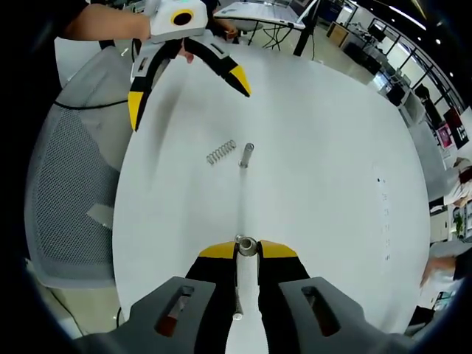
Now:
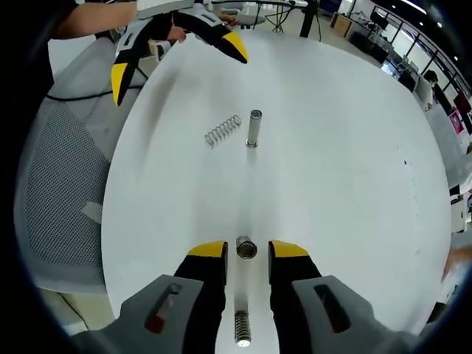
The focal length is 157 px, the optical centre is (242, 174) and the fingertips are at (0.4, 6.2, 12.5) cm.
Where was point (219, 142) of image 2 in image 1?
[217, 162]
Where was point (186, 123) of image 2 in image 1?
[190, 143]
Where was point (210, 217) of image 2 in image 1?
[209, 223]
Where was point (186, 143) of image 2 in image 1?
[190, 161]
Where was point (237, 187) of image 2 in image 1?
[230, 199]
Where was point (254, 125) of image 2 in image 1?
[247, 154]
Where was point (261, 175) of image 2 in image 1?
[250, 190]
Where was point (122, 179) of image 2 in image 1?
[132, 188]
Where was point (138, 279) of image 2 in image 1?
[145, 274]
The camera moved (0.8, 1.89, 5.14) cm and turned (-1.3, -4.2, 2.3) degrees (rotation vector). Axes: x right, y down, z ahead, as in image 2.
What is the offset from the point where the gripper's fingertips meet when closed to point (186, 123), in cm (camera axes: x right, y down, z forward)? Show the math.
Match in image 1: (190, 143)
Lens distortion: too large to triangulate
Depth: about 21.1 cm
Right of the camera: about -8.1 cm
Down from the camera: about -7.5 cm
From the fingertips = (right, down, depth) - fingertips = (-8.1, -7.5, 21.1) - (0.4, 6.2, 12.5) = (-8.5, -13.7, 8.6) cm
Between the fingers? no
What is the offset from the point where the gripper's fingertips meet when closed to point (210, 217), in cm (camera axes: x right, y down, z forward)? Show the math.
Match in image 1: (209, 223)
Lens distortion: small
Corrected for the turn = (209, 223) rotated by (1.3, 4.2, -2.3) degrees = (223, 220)
Shift in x = 223 - 210 = 13 px
Pixels from centre = 223 - 242 = -19 px
Depth = (focal length * move right - pixels from centre * move ahead) / shift = (157 * 0.8 - (-19) * 5.14) / 13 = (125.6 - (-97.66)) / 13 = 223.26 / 13 = 17.2 cm
Right of the camera: about -3.6 cm
Down from the camera: about 4.9 cm
From the fingertips = (right, down, depth) - fingertips = (-3.6, 4.9, 17.2) - (0.4, 6.2, 12.5) = (-4.0, -1.3, 4.7) cm
Between the fingers? no
